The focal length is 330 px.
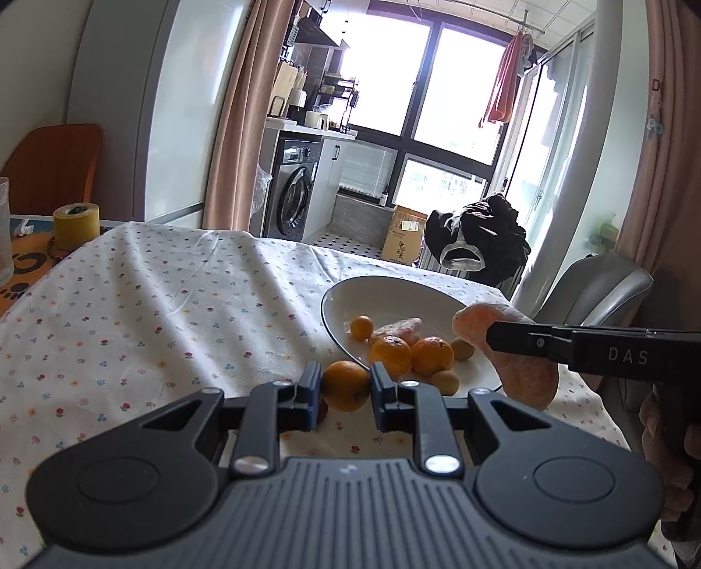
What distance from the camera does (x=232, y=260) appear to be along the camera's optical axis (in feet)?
1.417

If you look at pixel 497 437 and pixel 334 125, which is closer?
pixel 497 437

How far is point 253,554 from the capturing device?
36mm

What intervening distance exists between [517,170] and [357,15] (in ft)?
5.811

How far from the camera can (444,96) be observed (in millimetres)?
2302

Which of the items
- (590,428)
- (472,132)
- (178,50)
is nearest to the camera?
(590,428)

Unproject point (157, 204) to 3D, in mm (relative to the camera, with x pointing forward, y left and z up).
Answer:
(868, 592, 273)

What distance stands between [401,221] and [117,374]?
2418 mm

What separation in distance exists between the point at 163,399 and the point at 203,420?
0.175 metres

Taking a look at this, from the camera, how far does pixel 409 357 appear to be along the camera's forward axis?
284mm

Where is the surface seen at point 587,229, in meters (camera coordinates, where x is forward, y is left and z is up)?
(1.079, -1.013, 0.263)

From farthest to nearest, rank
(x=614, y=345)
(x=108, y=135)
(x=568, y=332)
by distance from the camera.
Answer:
(x=108, y=135)
(x=568, y=332)
(x=614, y=345)

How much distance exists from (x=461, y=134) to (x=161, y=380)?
283.1 centimetres

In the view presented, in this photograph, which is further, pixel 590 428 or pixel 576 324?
pixel 576 324

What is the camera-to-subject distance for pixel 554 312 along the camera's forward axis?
1126 mm

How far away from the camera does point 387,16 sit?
2.095 m

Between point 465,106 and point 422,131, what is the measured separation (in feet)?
1.492

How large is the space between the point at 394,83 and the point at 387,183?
935mm

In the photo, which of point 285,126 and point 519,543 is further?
point 285,126

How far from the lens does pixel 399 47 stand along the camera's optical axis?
2.235m

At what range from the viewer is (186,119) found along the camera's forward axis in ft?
2.751

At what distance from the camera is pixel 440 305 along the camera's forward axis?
1.305ft

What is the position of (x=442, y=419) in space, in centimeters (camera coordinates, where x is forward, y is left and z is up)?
(7.7, -2.5, -3.3)
